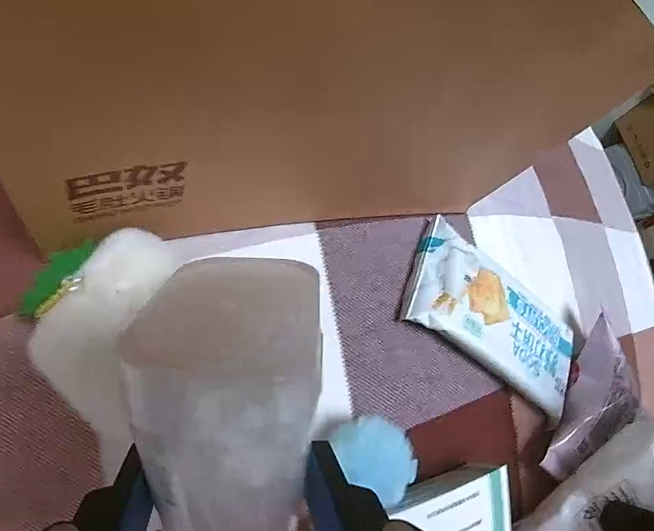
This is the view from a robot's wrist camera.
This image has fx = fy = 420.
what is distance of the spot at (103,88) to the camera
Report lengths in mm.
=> 80mm
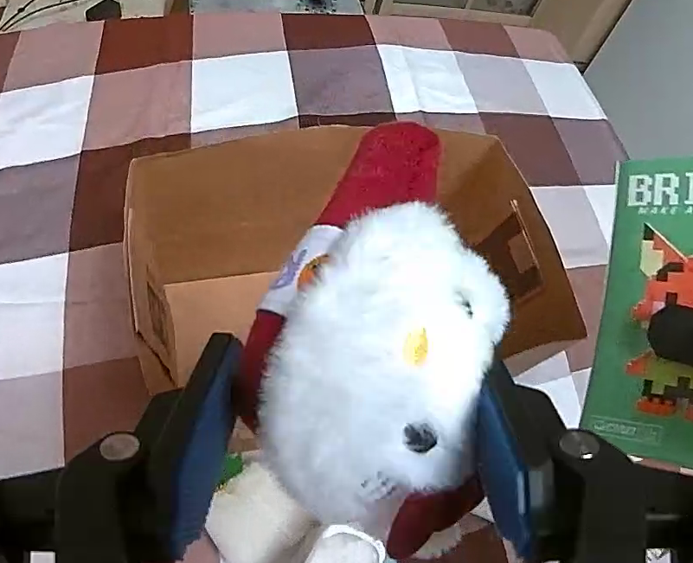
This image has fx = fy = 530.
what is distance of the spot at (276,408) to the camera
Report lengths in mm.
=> 91mm
